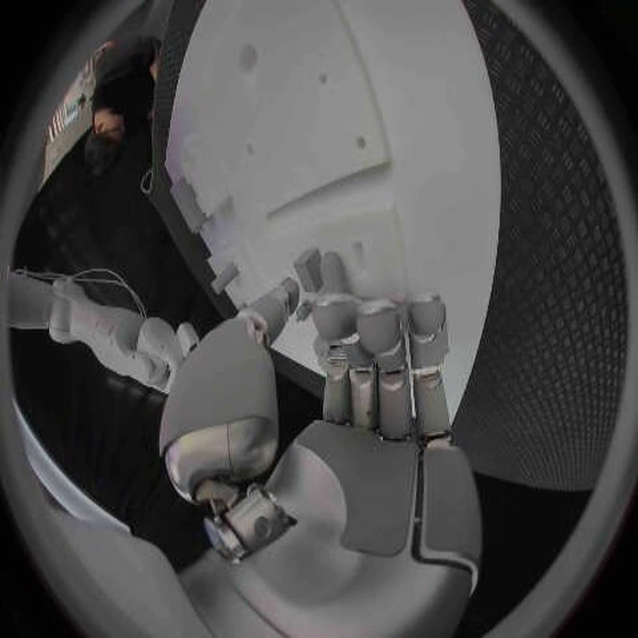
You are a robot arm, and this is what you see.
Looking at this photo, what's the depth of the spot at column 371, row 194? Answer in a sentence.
In camera coordinates, the spot at column 371, row 194 has a depth of 8.8 centimeters.
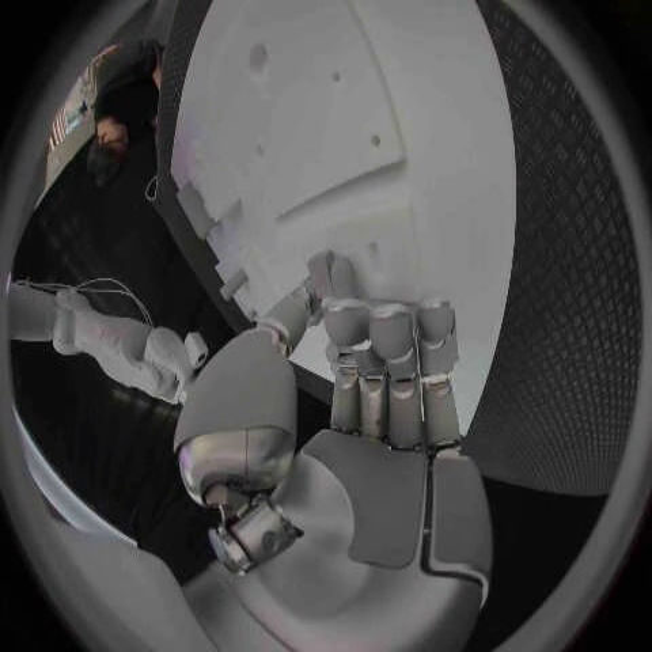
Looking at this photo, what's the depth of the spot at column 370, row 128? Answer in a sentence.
In camera coordinates, the spot at column 370, row 128 has a depth of 6.4 centimeters.
